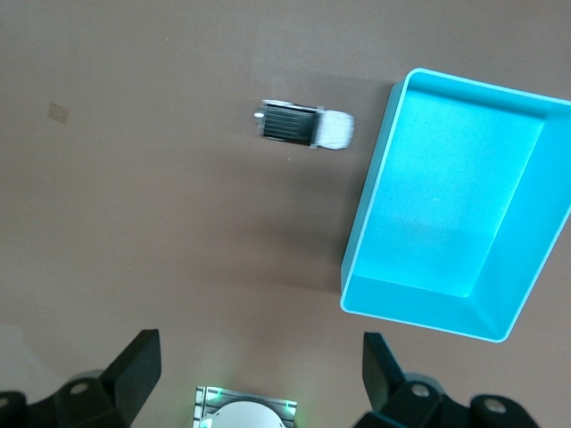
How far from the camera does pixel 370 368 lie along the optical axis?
133mm

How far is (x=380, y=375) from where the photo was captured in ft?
0.386

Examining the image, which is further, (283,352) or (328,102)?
(283,352)

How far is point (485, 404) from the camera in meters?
0.096

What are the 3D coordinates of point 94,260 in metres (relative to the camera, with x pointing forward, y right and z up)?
(0.591, -0.334, -0.078)

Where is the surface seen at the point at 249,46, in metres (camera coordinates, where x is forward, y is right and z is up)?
(0.472, -0.053, 0.232)

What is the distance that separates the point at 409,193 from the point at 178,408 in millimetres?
607

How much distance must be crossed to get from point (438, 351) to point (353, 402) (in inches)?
7.46

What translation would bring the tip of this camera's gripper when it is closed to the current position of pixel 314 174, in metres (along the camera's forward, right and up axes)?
(0.359, 0.051, 0.122)

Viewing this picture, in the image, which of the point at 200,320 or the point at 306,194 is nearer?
the point at 306,194

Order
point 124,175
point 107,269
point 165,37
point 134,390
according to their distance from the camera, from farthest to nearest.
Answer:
1. point 107,269
2. point 124,175
3. point 165,37
4. point 134,390

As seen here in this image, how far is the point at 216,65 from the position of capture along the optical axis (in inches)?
18.96

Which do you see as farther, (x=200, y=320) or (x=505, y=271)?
(x=200, y=320)

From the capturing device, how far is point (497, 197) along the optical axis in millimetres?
516

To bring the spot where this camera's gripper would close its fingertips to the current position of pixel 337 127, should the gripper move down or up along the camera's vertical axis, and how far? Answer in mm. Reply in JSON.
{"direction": "up", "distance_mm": 180}

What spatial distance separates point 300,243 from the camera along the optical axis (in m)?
0.559

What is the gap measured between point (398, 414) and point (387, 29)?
0.482 m

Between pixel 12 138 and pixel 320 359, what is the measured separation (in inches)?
24.72

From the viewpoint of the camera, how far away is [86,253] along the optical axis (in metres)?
0.588

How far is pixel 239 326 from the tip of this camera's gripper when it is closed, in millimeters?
480

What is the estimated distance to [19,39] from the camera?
0.486 meters

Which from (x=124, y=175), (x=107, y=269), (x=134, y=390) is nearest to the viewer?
(x=134, y=390)

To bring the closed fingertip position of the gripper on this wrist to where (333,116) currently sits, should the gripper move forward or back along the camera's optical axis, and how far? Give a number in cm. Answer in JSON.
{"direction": "forward", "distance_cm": 30.7}

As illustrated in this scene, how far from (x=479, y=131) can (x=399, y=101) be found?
17.6cm

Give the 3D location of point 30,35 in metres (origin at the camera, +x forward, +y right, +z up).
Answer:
(0.483, -0.362, 0.254)

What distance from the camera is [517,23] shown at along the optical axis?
1.461 feet

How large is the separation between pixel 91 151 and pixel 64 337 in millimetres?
371
